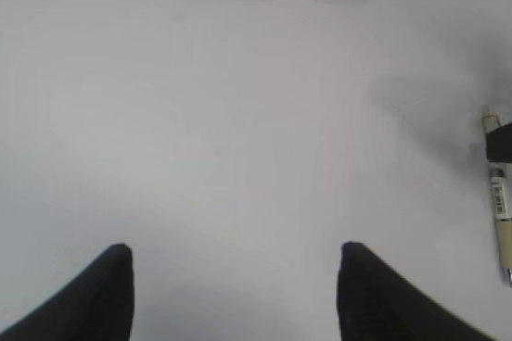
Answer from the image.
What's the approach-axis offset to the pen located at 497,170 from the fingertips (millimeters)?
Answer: Approx. 229 millimeters.
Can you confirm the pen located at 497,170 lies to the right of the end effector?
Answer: yes
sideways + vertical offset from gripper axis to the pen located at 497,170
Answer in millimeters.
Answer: Right: 204 millimeters; down: 66 millimeters.
